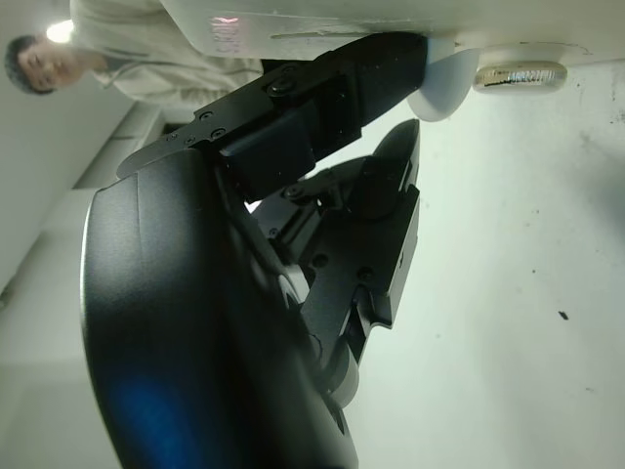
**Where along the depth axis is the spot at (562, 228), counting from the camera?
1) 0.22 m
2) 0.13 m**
2)

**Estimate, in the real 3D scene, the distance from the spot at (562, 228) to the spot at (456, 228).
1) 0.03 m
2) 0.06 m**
2)

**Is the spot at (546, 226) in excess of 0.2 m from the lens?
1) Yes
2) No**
2)

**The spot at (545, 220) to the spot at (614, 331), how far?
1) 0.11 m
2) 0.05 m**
2)

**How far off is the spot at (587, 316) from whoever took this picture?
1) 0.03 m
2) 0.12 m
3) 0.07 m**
2)

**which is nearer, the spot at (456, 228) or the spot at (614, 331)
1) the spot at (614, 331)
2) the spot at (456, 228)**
1)

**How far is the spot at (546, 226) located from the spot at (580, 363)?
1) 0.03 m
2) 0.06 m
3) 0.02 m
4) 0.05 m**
2)

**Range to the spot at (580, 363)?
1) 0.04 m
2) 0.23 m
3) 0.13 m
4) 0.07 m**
3)

